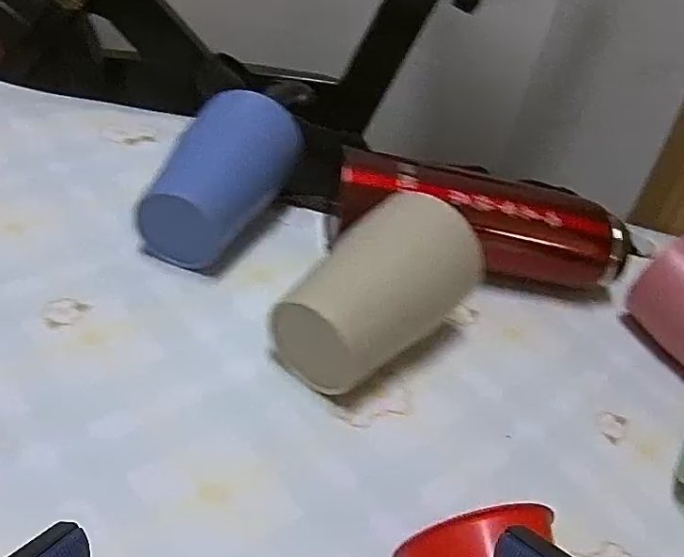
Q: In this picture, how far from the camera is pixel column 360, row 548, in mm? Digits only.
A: 270
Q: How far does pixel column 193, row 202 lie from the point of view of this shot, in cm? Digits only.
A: 35.3
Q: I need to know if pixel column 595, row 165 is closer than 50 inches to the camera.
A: yes
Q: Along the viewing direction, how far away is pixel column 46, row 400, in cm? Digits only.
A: 28.9
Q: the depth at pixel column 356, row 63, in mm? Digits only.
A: 866
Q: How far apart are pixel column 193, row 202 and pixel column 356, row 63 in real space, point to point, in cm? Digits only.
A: 57.2
